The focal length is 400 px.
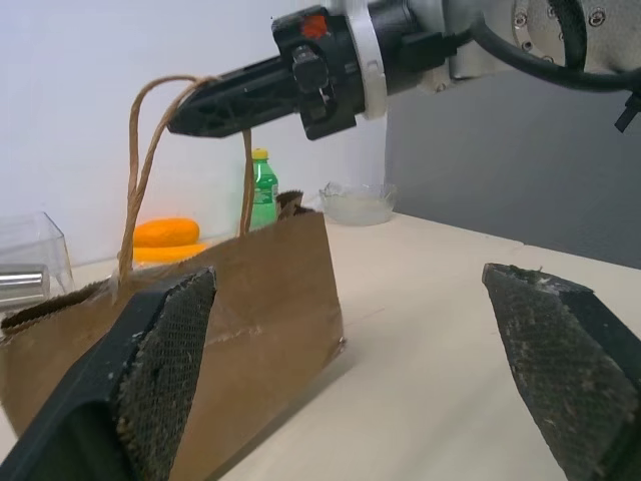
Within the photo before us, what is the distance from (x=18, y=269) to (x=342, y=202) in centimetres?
52.9

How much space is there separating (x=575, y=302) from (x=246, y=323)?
21.2cm

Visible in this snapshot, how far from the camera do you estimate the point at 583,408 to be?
0.067 meters

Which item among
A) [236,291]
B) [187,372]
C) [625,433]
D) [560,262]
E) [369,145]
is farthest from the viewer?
[369,145]

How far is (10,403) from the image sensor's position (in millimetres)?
166

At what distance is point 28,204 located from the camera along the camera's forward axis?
0.564m

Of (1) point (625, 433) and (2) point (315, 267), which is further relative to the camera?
(2) point (315, 267)

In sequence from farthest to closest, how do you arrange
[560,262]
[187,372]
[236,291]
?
1. [560,262]
2. [236,291]
3. [187,372]

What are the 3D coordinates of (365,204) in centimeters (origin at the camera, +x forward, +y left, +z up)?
(78.3, -8.7, 7.3)

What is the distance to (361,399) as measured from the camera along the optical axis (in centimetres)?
31.1

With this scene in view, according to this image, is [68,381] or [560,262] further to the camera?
[560,262]

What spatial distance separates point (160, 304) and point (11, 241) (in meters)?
0.640

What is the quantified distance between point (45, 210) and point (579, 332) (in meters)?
0.685

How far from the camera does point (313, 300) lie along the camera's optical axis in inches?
11.91

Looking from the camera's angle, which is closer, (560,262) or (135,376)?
(135,376)

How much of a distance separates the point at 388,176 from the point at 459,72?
0.771 m

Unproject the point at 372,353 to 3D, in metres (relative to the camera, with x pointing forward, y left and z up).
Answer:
(0.369, -0.048, -0.104)

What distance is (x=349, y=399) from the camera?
312 mm

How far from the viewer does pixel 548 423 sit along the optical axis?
0.077 m

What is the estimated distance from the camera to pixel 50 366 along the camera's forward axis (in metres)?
0.176

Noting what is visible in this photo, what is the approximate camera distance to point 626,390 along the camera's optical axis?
59 millimetres

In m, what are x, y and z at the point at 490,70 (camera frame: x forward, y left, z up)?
(0.204, -0.088, 0.089)

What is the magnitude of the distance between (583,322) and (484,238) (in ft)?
2.207
